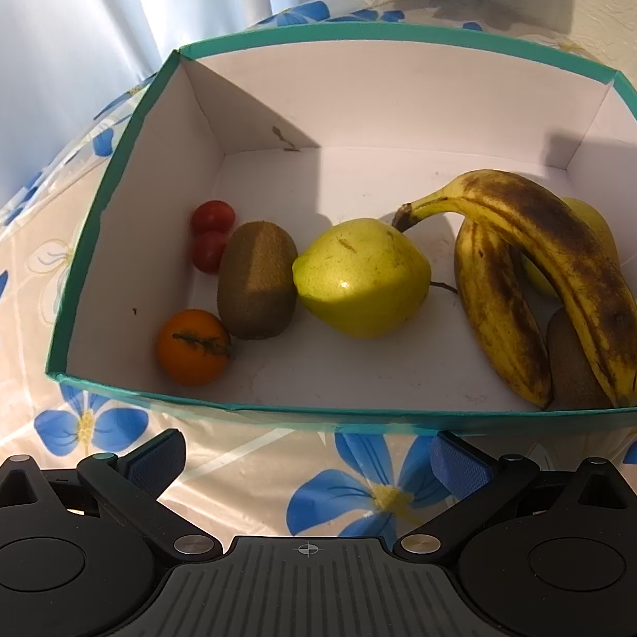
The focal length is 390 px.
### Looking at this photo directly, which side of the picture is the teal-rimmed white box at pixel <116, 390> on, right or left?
Left.

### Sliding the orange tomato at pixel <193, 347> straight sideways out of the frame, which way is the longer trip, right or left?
Right.

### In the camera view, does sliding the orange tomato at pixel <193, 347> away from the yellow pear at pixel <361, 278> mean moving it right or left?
Left.

